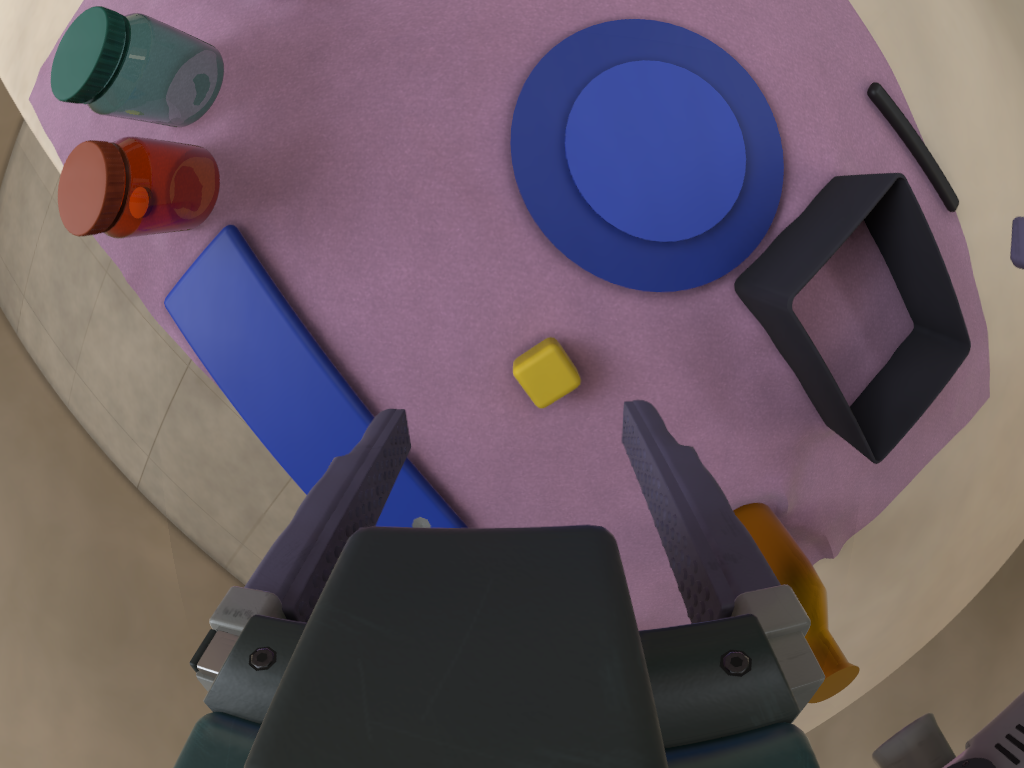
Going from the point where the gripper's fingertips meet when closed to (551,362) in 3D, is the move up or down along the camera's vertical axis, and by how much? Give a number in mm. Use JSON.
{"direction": "up", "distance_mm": 29}

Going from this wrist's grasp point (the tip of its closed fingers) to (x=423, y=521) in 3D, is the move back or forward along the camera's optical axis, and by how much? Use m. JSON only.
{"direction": "back", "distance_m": 0.116}

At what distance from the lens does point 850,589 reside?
39.1 centimetres

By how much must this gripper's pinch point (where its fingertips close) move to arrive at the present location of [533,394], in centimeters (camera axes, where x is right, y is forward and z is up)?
(1.2, 11.5, 0.9)

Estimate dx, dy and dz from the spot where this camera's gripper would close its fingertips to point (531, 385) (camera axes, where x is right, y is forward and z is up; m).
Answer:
(0.011, 0.113, 0.015)

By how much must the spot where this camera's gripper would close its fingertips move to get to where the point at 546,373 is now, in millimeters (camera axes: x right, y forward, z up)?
(20, 110, 22)

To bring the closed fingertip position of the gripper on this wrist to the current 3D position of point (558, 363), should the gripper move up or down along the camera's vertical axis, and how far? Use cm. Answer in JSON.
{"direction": "up", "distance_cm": 2.8}

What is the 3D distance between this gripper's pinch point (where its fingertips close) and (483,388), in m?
0.144

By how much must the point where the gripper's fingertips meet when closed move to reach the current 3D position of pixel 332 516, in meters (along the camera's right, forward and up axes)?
(-0.046, -0.065, -0.017)

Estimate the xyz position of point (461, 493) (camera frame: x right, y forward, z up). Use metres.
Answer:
(-0.039, 0.339, -0.084)

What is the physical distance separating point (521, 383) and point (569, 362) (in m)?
0.033

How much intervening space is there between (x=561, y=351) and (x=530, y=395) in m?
0.034

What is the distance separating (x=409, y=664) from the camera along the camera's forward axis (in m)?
0.031

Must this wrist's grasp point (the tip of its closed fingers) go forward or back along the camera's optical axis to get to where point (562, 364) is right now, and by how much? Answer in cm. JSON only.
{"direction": "forward", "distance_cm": 10.8}

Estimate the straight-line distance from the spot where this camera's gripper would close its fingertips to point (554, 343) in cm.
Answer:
11.9

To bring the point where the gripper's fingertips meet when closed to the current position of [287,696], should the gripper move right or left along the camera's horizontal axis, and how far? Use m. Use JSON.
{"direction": "left", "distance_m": 0.019}

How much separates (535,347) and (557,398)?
36 mm

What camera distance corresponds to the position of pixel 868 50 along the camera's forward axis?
0.682ft

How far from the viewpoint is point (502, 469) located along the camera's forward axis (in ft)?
1.086

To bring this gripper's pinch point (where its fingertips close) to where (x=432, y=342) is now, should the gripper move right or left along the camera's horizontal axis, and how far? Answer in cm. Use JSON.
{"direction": "left", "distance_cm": 5.4}
